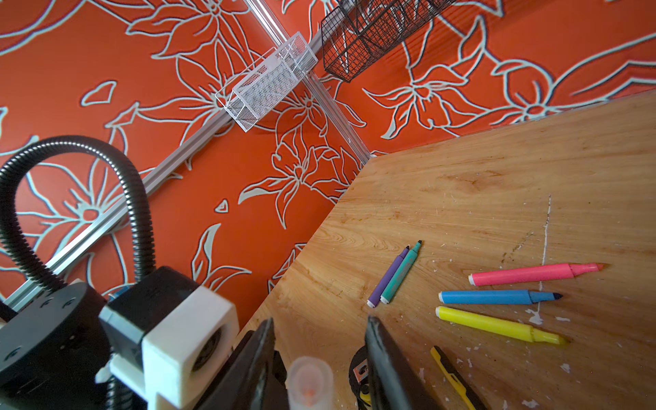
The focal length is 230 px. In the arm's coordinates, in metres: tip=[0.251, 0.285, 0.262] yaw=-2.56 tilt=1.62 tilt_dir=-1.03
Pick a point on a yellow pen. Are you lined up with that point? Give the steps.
Yellow pen: at (506, 328)
Going straight down, the gripper lands: below the image
Offset right in the image ≈ 0.070 m
Offset up in the image ≈ 0.107 m
Image right, in the arm's axes = (cos(yaw), sin(yaw)) = (cos(-2.56), sin(-2.56)) = (-0.836, -0.549)
Image up, in the arm's axes = (-sin(yaw), cos(yaw)) = (0.549, -0.836)
Move = offset right · image right + offset up · image up = 0.070 · (-0.836, -0.549) + 0.107 · (0.549, -0.836) = (0.000, -0.128) m
New position = tip + move = (0.251, 0.285) + (0.000, -0.128) = (0.251, 0.157) m
Length of the move = √(0.000² + (-0.128)²) = 0.128 m
Lined up (within 0.02 m)? 0.128 ≥ 0.02, so no
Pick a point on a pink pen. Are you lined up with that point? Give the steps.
Pink pen: at (563, 271)
Going straight down, the gripper lands: below the image
Offset right in the image ≈ 0.152 m
Offset up in the image ≈ 0.130 m
Image right, in the arm's axes = (cos(yaw), sin(yaw)) = (cos(-2.56), sin(-2.56)) = (-0.836, -0.549)
Image up, in the arm's axes = (-sin(yaw), cos(yaw)) = (0.549, -0.836)
Move = offset right · image right + offset up · image up = 0.152 · (-0.836, -0.549) + 0.130 · (0.549, -0.836) = (-0.056, -0.192) m
New position = tip + move = (0.251, 0.285) + (-0.056, -0.192) = (0.195, 0.093) m
Length of the move = √((-0.056)² + (-0.192)²) = 0.200 m
Lined up (within 0.02 m)? 0.200 ≥ 0.02, so no
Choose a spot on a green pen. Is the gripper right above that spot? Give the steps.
Green pen: at (399, 275)
Going straight down, the gripper lands: below the image
Offset right in the image ≈ -0.010 m
Offset up in the image ≈ 0.243 m
Image right, in the arm's axes = (cos(yaw), sin(yaw)) = (cos(-2.56), sin(-2.56)) = (-0.836, -0.549)
Image up, in the arm's axes = (-sin(yaw), cos(yaw)) = (0.549, -0.836)
Move = offset right · image right + offset up · image up = -0.010 · (-0.836, -0.549) + 0.243 · (0.549, -0.836) = (0.142, -0.198) m
New position = tip + move = (0.251, 0.285) + (0.142, -0.198) = (0.393, 0.087) m
Length of the move = √(0.142² + (-0.198)²) = 0.244 m
Lined up (within 0.02 m)? 0.244 ≥ 0.02, so no
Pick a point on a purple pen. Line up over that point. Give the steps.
Purple pen: at (374, 298)
Going straight down, the gripper lands: below the image
Offset right in the image ≈ -0.065 m
Offset up in the image ≈ 0.231 m
Image right, in the arm's axes = (cos(yaw), sin(yaw)) = (cos(-2.56), sin(-2.56)) = (-0.836, -0.549)
Image up, in the arm's axes = (-sin(yaw), cos(yaw)) = (0.549, -0.836)
Move = offset right · image right + offset up · image up = -0.065 · (-0.836, -0.549) + 0.231 · (0.549, -0.836) = (0.181, -0.157) m
New position = tip + move = (0.251, 0.285) + (0.181, -0.157) = (0.432, 0.128) m
Length of the move = √(0.181² + (-0.157)²) = 0.240 m
Lined up before moving (within 0.02 m)? 0.240 ≥ 0.02, so no
